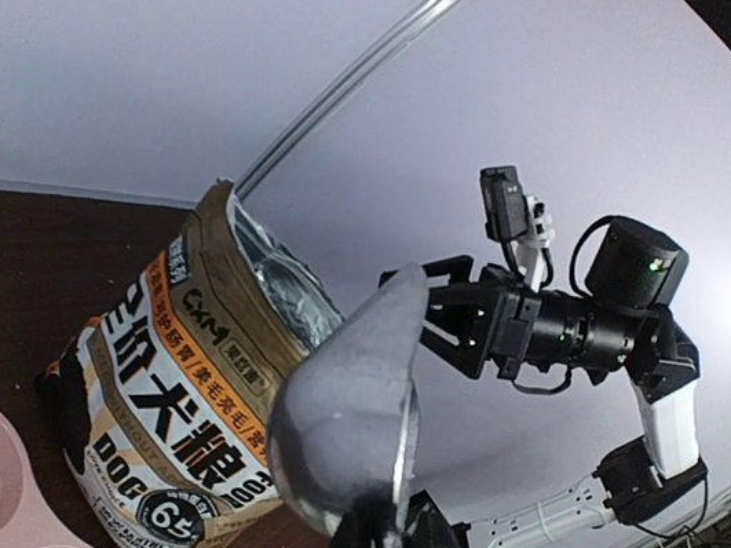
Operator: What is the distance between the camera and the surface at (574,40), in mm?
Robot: 686 mm
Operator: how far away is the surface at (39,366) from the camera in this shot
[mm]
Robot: 414 mm
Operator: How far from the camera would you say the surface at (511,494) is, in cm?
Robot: 74.1 cm
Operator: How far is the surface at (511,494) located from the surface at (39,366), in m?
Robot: 0.762 m
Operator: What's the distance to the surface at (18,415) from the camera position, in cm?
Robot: 36.1 cm
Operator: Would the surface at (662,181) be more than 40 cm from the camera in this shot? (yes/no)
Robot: yes
